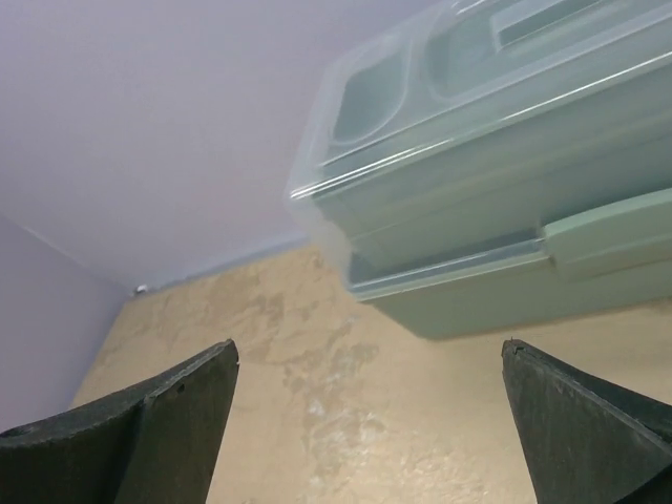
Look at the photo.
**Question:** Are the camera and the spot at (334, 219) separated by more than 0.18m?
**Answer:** Yes

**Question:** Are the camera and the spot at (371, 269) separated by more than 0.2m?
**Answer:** Yes

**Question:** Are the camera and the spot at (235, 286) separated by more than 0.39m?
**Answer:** Yes

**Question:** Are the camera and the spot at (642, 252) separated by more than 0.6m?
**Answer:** No

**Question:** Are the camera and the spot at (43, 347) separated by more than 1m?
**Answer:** No

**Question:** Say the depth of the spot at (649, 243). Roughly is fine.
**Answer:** ~26cm

